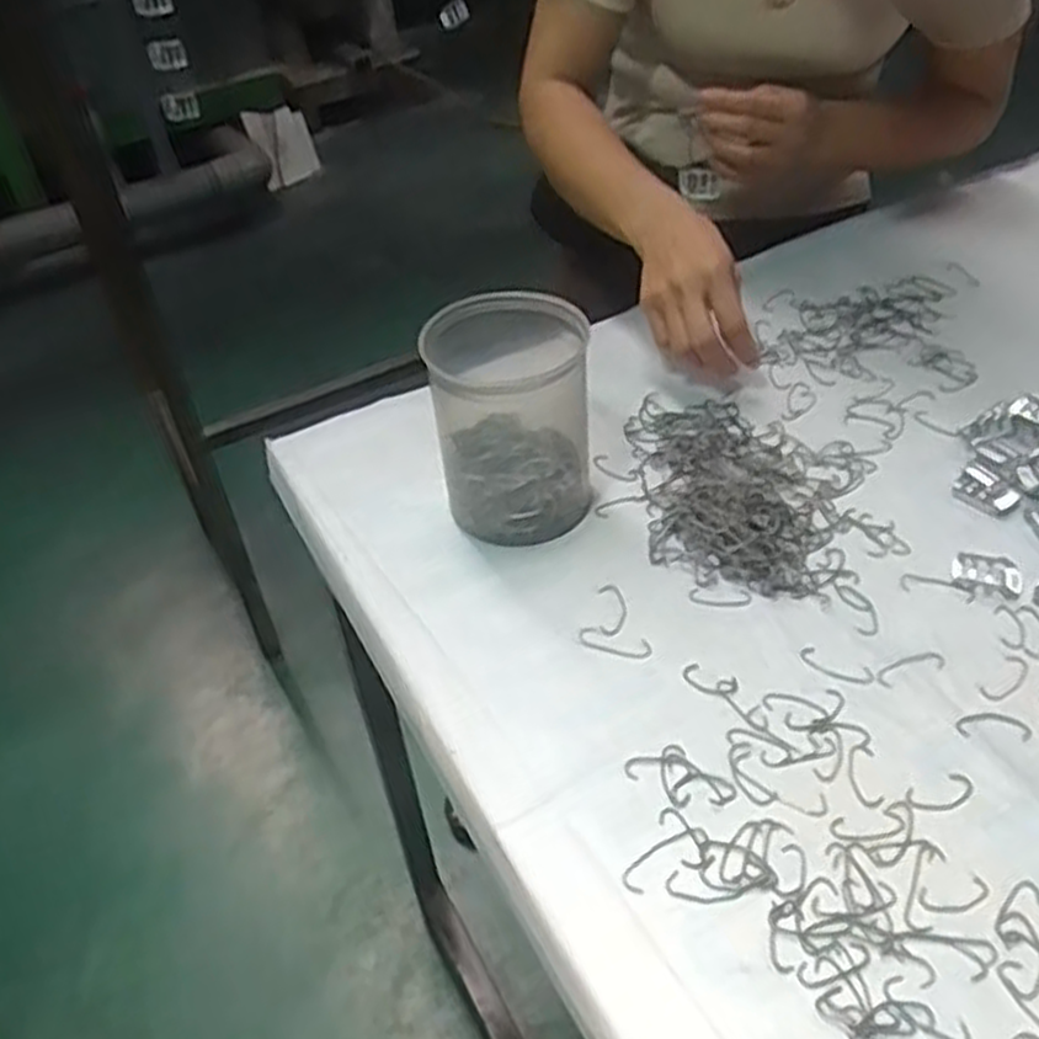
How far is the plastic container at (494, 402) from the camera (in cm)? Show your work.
Edges: (503, 291), (503, 545)
Physical span ≈ 17.0 cm
Apparent span = 545 - 291 = 254 px
Focal length ≈ 950 px
Depth = focal length * physical span / apparent span = 950 * 17.0 / 254 = 63.6 cm
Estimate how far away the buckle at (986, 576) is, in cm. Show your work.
Edges: (950, 566), (1023, 582)
Physical span ≈ 4.6 cm
Apparent span = sqrt((1023 - 950)^2 + (582 - 566)^2) = 75 px
Depth = focal length * physical span / apparent span = 950 * 4.6 / 75 = 58.3 cm
